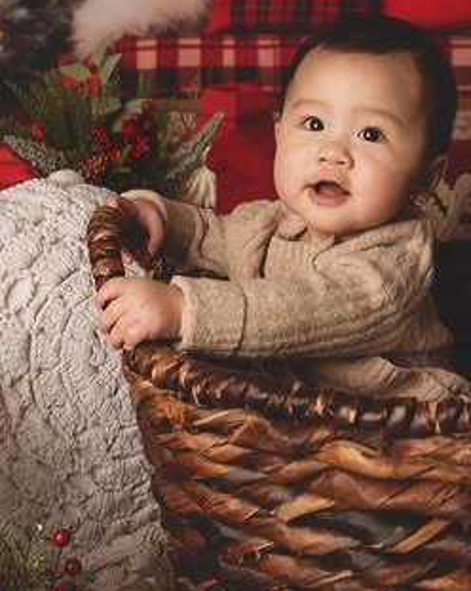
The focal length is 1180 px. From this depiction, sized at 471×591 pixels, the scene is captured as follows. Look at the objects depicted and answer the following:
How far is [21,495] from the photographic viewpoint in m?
1.10

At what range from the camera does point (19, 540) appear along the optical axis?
1.02 m

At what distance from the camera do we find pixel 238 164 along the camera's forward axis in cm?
132

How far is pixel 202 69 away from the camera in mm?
2694

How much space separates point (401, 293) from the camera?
95 cm

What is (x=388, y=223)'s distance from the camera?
1.02 meters

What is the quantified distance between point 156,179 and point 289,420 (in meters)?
0.73

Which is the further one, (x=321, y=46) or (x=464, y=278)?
(x=464, y=278)

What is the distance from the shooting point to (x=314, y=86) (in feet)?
3.25

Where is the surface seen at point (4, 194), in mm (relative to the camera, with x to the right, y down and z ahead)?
(-218, -96, 1137)

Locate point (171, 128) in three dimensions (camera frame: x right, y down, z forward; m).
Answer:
(-0.08, -0.21, 1.48)

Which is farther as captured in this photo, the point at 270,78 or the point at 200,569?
the point at 270,78

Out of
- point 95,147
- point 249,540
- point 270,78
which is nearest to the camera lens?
point 249,540

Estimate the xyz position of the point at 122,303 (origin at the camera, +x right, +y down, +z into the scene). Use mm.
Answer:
(-77, 5, 819)

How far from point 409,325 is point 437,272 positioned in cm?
18

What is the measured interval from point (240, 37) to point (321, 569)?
84.6 inches

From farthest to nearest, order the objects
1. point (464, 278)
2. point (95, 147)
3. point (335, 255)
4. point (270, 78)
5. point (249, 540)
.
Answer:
point (270, 78) > point (95, 147) > point (464, 278) > point (335, 255) > point (249, 540)

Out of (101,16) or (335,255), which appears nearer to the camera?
(335,255)

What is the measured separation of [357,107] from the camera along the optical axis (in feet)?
3.20

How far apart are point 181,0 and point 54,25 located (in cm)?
39

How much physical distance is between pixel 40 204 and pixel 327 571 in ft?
1.63

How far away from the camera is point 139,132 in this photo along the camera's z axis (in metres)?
1.38

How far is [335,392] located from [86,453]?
0.44 m
